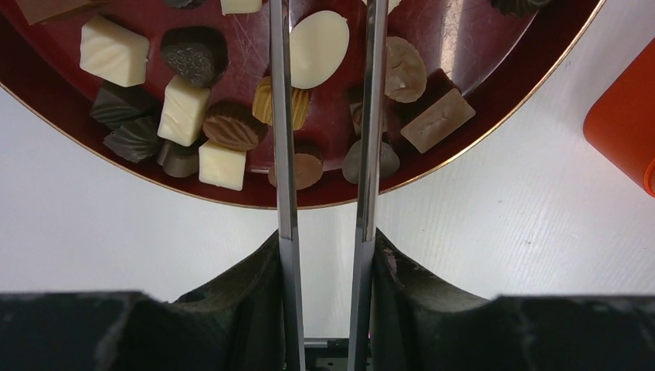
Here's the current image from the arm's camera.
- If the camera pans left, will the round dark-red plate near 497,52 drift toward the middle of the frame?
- no
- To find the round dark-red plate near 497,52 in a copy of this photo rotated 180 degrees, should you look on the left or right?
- left
